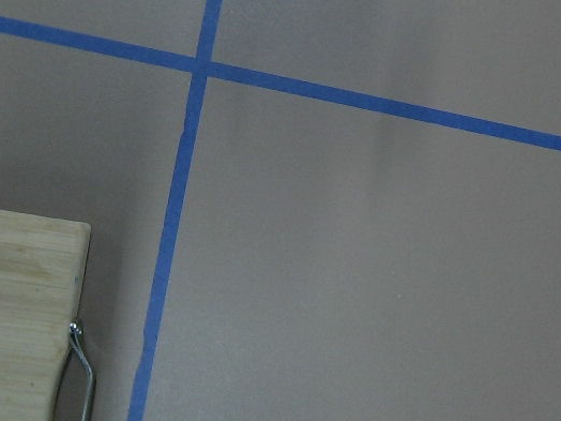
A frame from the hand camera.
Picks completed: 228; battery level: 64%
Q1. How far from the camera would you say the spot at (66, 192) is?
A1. 12.8 inches.

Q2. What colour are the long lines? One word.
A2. Blue

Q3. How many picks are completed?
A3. 228 picks are completed.

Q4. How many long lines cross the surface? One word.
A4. Two

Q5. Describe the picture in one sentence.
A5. A grey surface is marked with crossing blue lines, with a pale wooden piece and a bent metal rod at the lower left.

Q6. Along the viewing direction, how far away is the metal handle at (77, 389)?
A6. 12.9 inches.

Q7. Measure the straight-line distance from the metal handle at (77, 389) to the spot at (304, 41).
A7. 11.0 inches.

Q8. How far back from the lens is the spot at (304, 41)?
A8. 13.3 inches.

